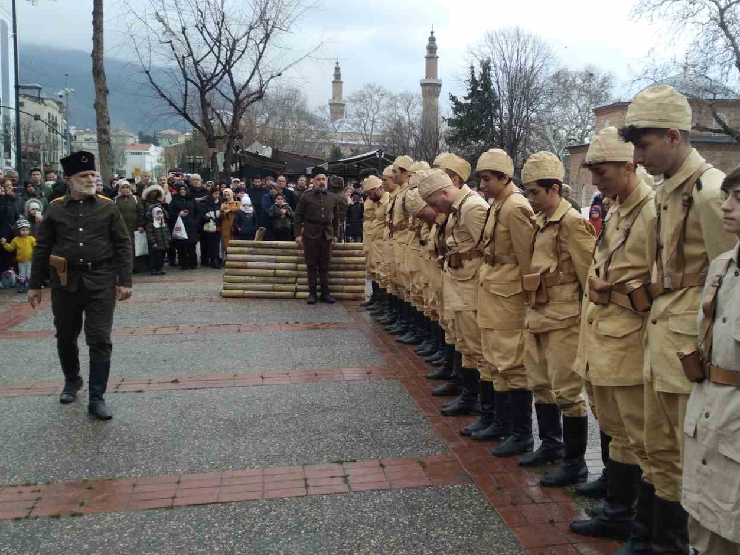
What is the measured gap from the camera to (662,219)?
3264 millimetres

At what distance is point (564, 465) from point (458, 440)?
3.34 feet

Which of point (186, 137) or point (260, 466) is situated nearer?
point (260, 466)

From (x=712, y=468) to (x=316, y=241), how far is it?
30.9 ft

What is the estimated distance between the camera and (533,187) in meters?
4.56

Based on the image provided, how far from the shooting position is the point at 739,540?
7.88 ft

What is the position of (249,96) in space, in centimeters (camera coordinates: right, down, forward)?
(-370, -558, 2218)

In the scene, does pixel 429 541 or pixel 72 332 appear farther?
pixel 72 332

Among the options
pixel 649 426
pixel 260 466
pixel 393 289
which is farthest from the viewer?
pixel 393 289

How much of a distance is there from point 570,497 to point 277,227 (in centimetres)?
1211

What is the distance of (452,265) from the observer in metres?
5.75

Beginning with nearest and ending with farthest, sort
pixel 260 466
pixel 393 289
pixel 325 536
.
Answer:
pixel 325 536, pixel 260 466, pixel 393 289

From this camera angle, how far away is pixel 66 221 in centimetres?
609

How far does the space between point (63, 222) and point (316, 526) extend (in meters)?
3.61

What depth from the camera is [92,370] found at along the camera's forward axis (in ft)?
19.8

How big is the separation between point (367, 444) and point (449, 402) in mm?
1274

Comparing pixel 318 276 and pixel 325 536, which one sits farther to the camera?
pixel 318 276

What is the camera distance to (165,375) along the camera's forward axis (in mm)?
7243

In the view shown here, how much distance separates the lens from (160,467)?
15.9ft

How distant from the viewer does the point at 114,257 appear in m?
6.28

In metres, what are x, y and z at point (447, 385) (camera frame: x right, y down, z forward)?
(0.72, 0.99, 6.55)

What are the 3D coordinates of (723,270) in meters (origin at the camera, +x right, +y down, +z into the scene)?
(1.31, -0.03, 2.61)

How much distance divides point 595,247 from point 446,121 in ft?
136
